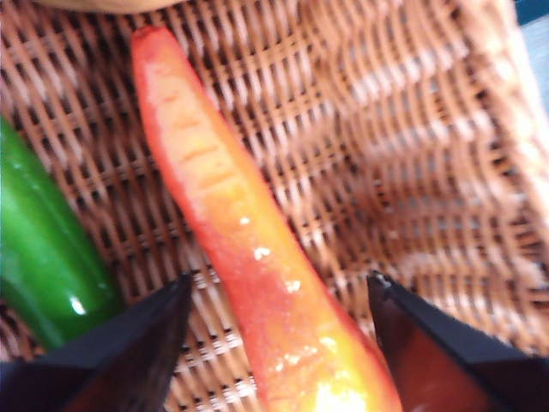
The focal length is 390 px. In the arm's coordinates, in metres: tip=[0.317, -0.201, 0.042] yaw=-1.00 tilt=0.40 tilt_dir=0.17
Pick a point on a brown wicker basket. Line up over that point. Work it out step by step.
Brown wicker basket: pixel (389, 119)
Spot straight below the gripper: (284, 300)
Error right in the picture ≈ 0.036 m
Error up in the picture ≈ 0.059 m
Picture right, in the arm's axes = (cos(yaw), sin(yaw)) = (cos(-1.00), sin(-1.00)) = (0.540, -0.841)
Picture up, in the arm's axes = (-sin(yaw), cos(yaw)) = (0.841, 0.540)
Move = error right * picture right + error up * picture up = 0.036 * (0.540, -0.841) + 0.059 * (0.841, 0.540) = (0.069, 0.002) m
Goal = tip + move = (0.317, -0.201) + (0.069, 0.002) = (0.386, -0.199) m
Length of the move = sqrt(0.069^2 + 0.002^2) = 0.069 m
Lined up before the move (within 0.02 m)? 0.069 >= 0.02, so no
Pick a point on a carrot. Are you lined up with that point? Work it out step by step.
Carrot: pixel (313, 362)
Spot straight below the gripper: (284, 300)
Error right in the picture ≈ 0.005 m
Error up in the picture ≈ -0.014 m
Picture right, in the arm's axes = (cos(yaw), sin(yaw)) = (cos(-1.00), sin(-1.00)) = (0.540, -0.841)
Picture up, in the arm's axes = (-sin(yaw), cos(yaw)) = (0.841, 0.540)
Move = error right * picture right + error up * picture up = 0.005 * (0.540, -0.841) + (-0.014) * (0.841, 0.540) = (-0.009, -0.012) m
Goal = tip + move = (0.317, -0.201) + (-0.009, -0.012) = (0.308, -0.213) m
Length of the move = sqrt((-0.009)^2 + (-0.012)^2) = 0.015 m
Lined up (within 0.02 m)? 0.015 < 0.02, so yes
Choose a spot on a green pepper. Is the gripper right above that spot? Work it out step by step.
Green pepper: pixel (56, 282)
Spot straight below the gripper: (284, 300)
Error right in the picture ≈ -0.063 m
Error up in the picture ≈ 0.009 m
Picture right, in the arm's axes = (cos(yaw), sin(yaw)) = (cos(-1.00), sin(-1.00)) = (0.540, -0.841)
Picture up, in the arm's axes = (-sin(yaw), cos(yaw)) = (0.841, 0.540)
Move = error right * picture right + error up * picture up = -0.063 * (0.540, -0.841) + 0.009 * (0.841, 0.540) = (-0.026, 0.058) m
Goal = tip + move = (0.317, -0.201) + (-0.026, 0.058) = (0.291, -0.143) m
Length of the move = sqrt((-0.026)^2 + 0.058^2) = 0.064 m
Lined up (within 0.02 m)? 0.064 >= 0.02, so no
